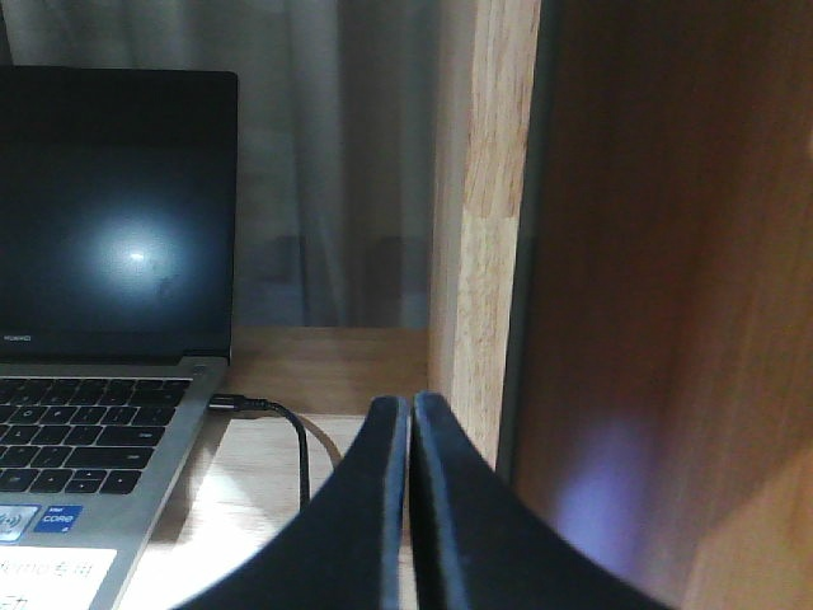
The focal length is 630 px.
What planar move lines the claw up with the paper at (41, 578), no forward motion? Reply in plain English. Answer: It needs 0.164 metres left and 0.156 metres down.
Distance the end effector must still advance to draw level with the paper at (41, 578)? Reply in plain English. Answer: Still 0.119 metres.
